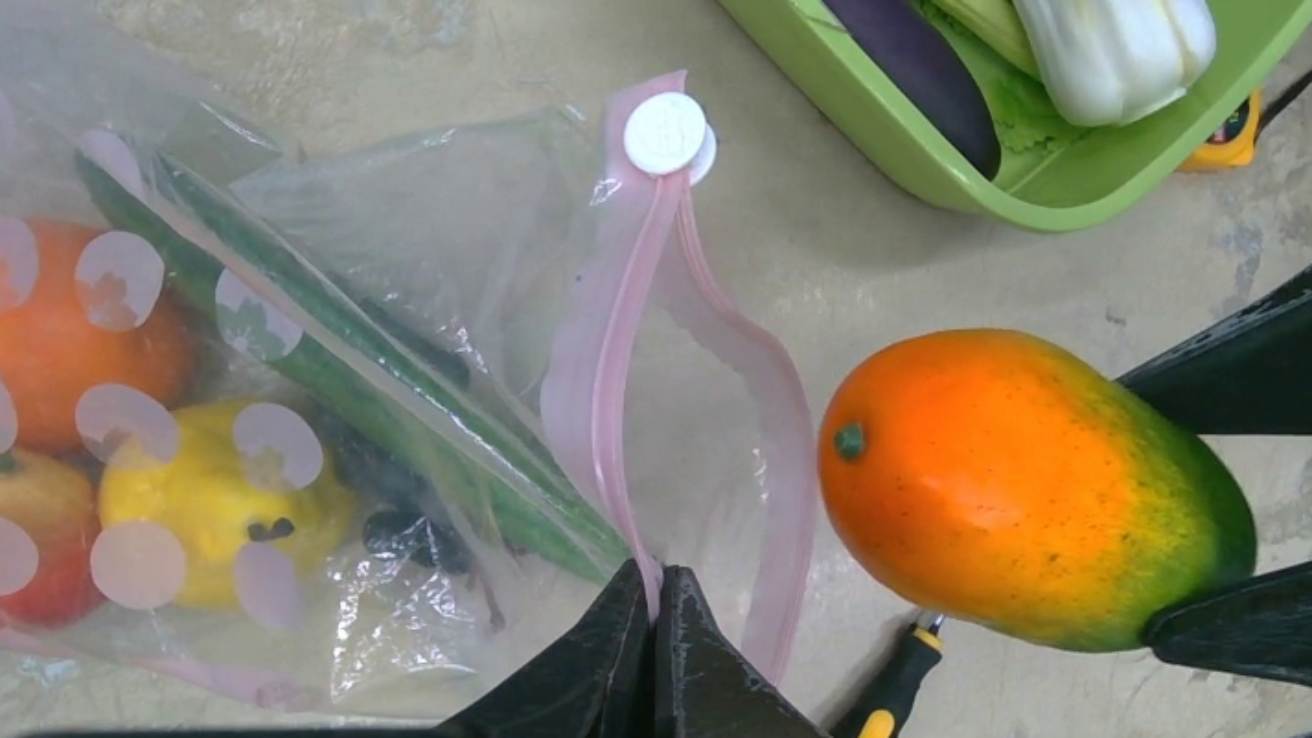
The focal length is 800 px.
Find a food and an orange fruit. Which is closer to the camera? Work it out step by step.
Food: at (1033, 507), depth: about 13.4 cm
Orange fruit: at (57, 348), depth: about 24.1 cm
Compare the depths: 13.4 < 24.1
Closer: food
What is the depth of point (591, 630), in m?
0.105
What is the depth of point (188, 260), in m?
0.250
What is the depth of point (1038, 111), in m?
0.357
